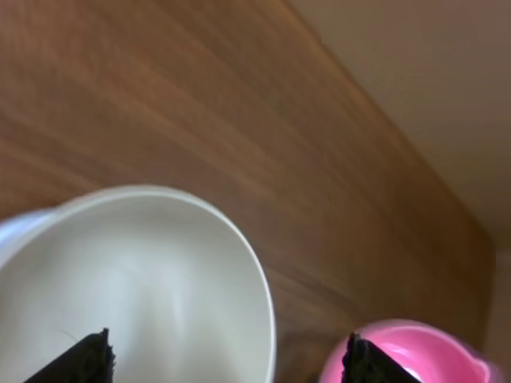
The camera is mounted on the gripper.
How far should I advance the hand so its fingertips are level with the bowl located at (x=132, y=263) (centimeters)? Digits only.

14.0

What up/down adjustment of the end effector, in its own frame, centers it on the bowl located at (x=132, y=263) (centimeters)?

down 6.9

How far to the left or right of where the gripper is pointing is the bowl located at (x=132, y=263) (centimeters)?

left 5.8

